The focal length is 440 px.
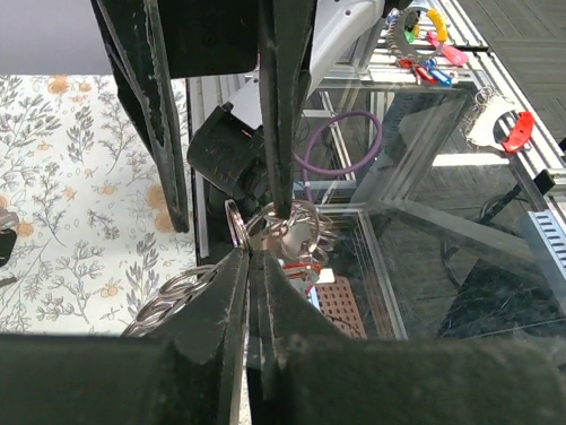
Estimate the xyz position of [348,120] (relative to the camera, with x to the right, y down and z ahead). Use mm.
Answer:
(103, -145, 697)

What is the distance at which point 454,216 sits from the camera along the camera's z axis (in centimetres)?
62.3

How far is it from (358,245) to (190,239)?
211mm

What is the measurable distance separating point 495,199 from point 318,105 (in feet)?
0.984

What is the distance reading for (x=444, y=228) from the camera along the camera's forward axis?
607 mm

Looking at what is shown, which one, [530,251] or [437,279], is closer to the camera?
[437,279]

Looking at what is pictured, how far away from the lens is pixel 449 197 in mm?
642

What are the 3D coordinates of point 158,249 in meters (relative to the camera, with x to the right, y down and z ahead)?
(-0.146, 0.043, 0.511)

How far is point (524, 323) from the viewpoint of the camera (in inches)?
21.41

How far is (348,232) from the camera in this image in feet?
1.886

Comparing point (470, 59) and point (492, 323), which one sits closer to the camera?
point (492, 323)

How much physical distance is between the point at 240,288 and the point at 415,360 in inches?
2.96

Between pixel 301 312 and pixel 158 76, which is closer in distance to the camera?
pixel 301 312

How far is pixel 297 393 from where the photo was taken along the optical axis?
1.32 inches

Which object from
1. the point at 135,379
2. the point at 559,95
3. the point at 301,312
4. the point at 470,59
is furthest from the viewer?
the point at 559,95

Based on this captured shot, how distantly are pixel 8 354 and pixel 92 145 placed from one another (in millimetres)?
607

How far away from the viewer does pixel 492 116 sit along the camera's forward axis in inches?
29.70

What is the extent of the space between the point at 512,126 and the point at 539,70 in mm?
1995

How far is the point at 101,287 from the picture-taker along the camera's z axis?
0.473m

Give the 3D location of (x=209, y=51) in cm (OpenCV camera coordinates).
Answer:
(-3.0, -6.6, 17.8)

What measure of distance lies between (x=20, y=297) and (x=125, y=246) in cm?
12.1

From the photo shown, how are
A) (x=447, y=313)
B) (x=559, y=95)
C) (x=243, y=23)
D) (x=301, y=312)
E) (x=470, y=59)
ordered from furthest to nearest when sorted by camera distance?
1. (x=559, y=95)
2. (x=470, y=59)
3. (x=447, y=313)
4. (x=243, y=23)
5. (x=301, y=312)

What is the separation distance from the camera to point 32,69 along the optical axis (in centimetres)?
68.1
